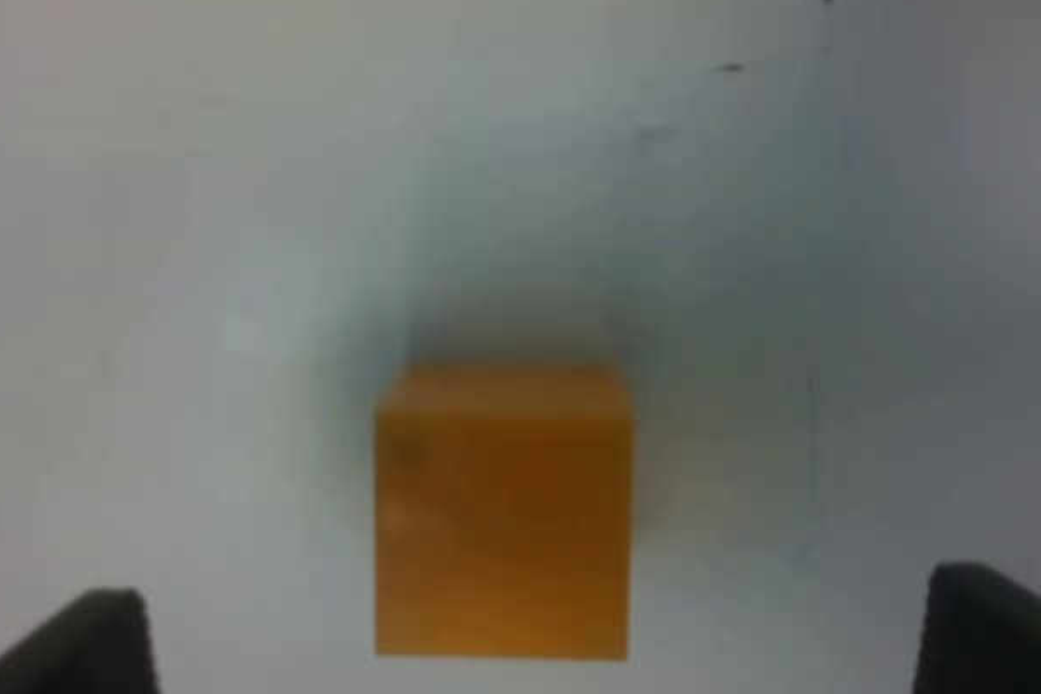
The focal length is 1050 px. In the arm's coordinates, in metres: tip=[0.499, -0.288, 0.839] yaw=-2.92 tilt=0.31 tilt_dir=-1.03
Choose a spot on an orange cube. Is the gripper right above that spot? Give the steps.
Orange cube: pixel (504, 510)
Where the gripper would land: (525, 536)
Offset right in the image ≈ -0.003 m
Offset up in the image ≈ 0.005 m
Image right, in the arm's axes = (cos(yaw), sin(yaw)) = (cos(-2.92), sin(-2.92)) = (-0.976, -0.220)
Image up, in the arm's axes = (-sin(yaw), cos(yaw)) = (0.220, -0.976)
Move = offset right × image right + offset up × image up = -0.003 × (-0.976, -0.220) + 0.005 × (0.220, -0.976) = (0.004, -0.004) m
New position = tip + move = (0.499, -0.288) + (0.004, -0.004) = (0.503, -0.292) m
Length of the move = √(0.004² + (-0.004)²) = 0.006 m
Lined up (within 0.02 m)? 0.006 < 0.02, so yes
